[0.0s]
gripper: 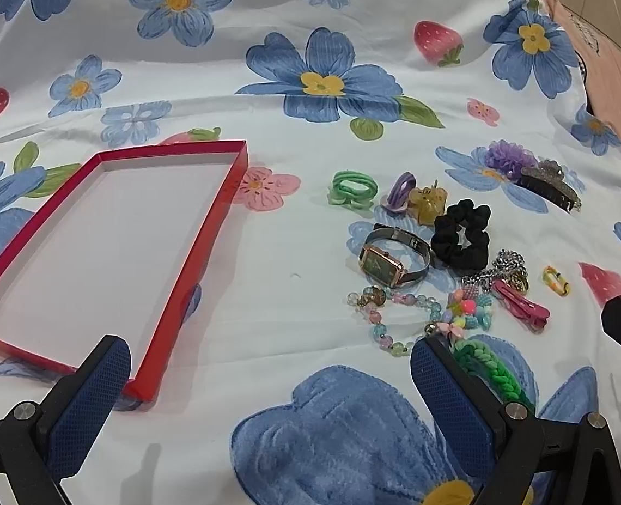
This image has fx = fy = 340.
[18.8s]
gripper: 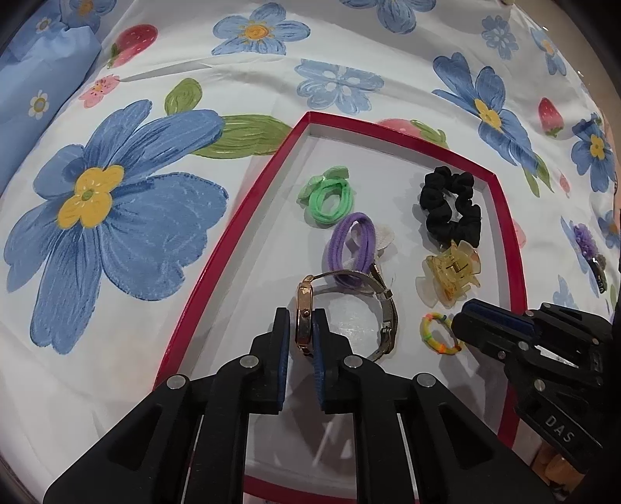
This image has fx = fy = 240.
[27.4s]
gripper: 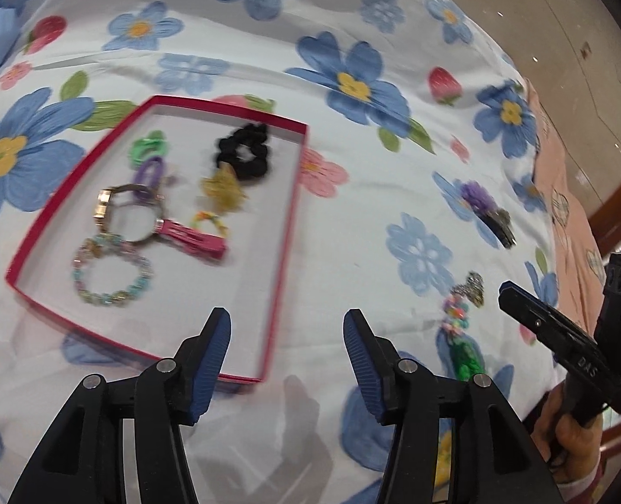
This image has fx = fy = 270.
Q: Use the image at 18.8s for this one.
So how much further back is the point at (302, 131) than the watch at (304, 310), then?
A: 92 millimeters, approximately.
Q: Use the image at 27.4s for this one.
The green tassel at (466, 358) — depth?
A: Its depth is about 217 millimeters.
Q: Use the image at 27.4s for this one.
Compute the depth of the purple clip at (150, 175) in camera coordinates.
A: I'd say 209 millimeters.
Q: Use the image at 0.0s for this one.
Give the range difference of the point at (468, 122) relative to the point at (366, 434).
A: By about 366 millimeters.
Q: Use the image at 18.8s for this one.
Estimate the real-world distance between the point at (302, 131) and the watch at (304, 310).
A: Just about 173 millimeters.
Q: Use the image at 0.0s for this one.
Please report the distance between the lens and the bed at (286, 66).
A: It's 529 millimeters away.
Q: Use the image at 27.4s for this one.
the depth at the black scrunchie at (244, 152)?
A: It's 260 millimeters away.
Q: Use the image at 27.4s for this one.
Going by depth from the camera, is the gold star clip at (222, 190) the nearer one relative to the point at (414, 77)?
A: Yes.
